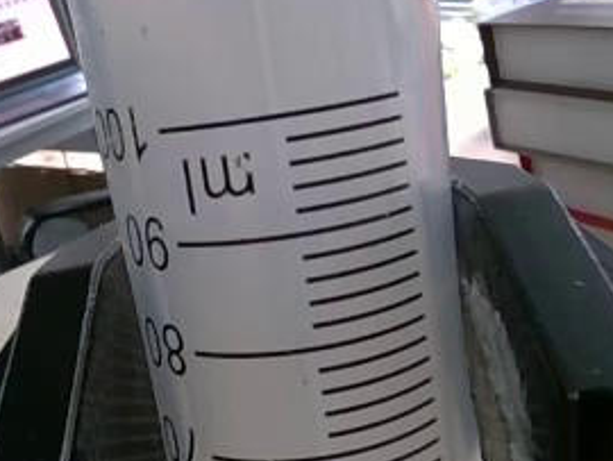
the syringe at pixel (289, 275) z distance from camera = 7.6 centimeters.
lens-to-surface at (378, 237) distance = 7.7 centimeters.
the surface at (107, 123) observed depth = 7.9 centimeters.
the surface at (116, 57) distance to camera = 7.5 centimeters.
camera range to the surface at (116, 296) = 8.3 centimeters.
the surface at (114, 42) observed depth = 7.5 centimeters.
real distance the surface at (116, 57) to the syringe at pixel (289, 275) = 2.4 centimeters.
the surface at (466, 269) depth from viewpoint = 8.4 centimeters.
